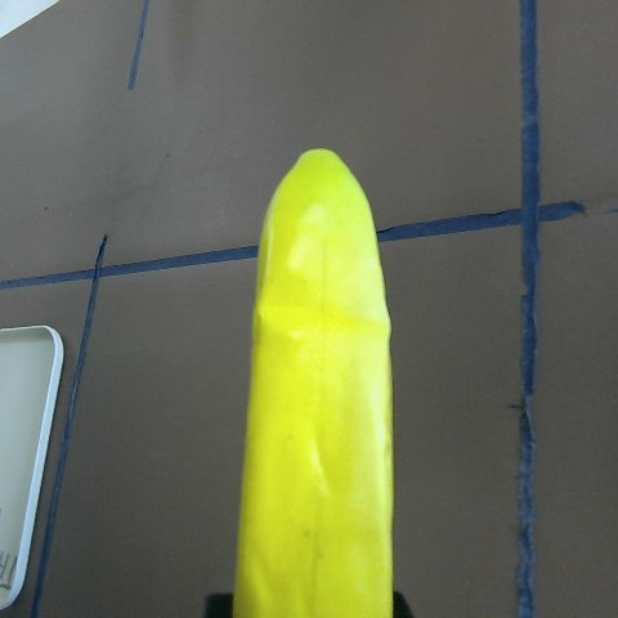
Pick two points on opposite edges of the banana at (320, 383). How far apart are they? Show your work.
Real size ~ 3.1 cm
Edge pixels: (251, 383), (390, 383)
Size in the image = 390 - 251 = 139 px
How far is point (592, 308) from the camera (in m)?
0.31
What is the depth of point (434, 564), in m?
0.33
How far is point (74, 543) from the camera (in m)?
0.51
